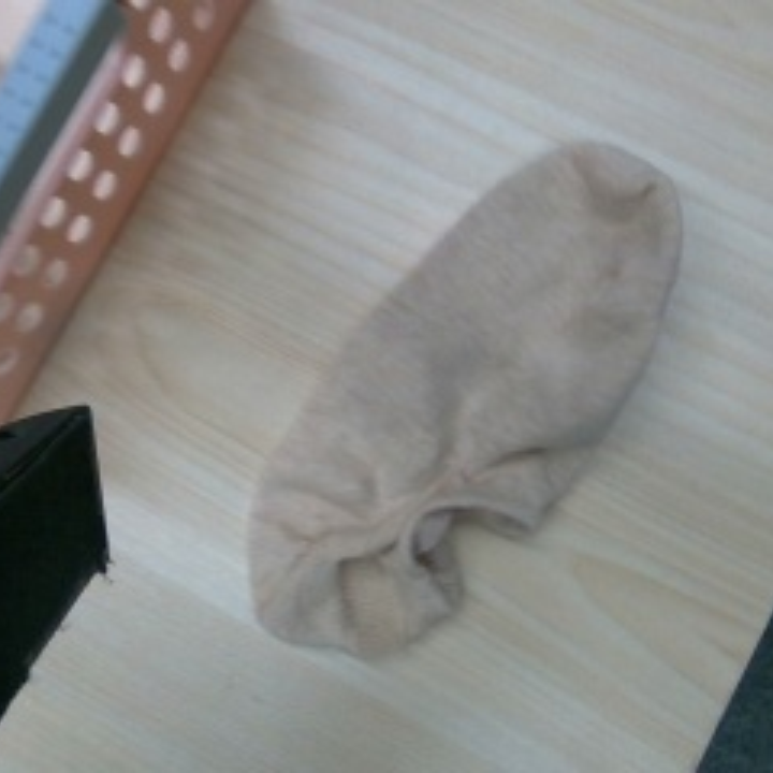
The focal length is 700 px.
the beige sock grasp width: 81 mm
the beige sock measured length: 174 mm
